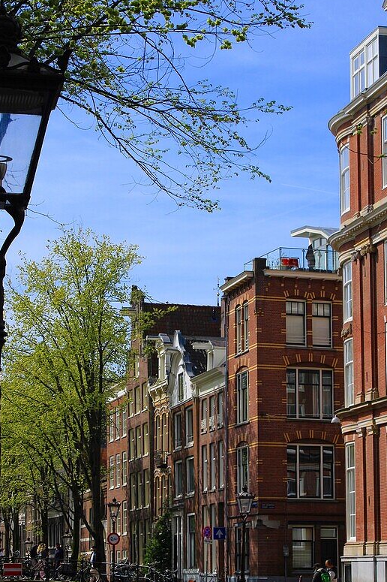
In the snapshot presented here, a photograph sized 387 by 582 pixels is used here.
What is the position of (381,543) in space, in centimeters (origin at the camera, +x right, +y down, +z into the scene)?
(629, 844, 3898)

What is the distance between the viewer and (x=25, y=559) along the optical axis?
65.1m

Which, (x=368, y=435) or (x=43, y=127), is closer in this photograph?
(x=43, y=127)

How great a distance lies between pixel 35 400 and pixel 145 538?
22.5m

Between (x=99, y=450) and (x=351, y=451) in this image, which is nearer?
(x=351, y=451)

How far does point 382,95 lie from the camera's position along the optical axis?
4039 cm

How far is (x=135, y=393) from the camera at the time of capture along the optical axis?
7493 cm

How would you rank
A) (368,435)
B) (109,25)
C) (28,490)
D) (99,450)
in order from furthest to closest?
(28,490) → (99,450) → (368,435) → (109,25)

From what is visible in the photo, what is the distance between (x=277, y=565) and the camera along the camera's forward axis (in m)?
50.9

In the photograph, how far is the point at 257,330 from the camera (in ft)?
176

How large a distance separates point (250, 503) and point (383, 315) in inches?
346

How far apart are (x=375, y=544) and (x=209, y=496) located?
19.6 metres

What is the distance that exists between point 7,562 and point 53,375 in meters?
13.8

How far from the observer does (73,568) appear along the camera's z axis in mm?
52149

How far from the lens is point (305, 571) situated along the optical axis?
51.4 m

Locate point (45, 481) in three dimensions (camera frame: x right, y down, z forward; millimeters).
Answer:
(-7561, 9720, 59497)

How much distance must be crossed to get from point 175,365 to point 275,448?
1474 cm

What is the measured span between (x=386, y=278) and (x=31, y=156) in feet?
111

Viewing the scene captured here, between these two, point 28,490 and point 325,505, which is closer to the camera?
point 325,505

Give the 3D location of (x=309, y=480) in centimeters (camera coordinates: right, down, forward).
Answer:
(523, 856, 5264)

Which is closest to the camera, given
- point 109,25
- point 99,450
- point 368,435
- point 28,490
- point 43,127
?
point 43,127

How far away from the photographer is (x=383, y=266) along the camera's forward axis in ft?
132

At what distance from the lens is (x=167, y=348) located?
67.5 m
